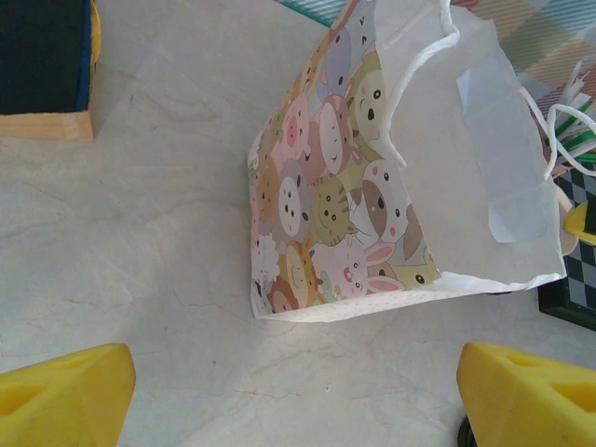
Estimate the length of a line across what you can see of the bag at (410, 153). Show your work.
Actual span: about 27.1 cm
Edge pixels: (249, 169), (541, 141)
Span in the image = sqrt((541 - 249)^2 + (169 - 141)^2) = 293 px
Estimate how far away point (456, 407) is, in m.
0.485
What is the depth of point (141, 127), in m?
0.417
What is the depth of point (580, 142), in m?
0.509
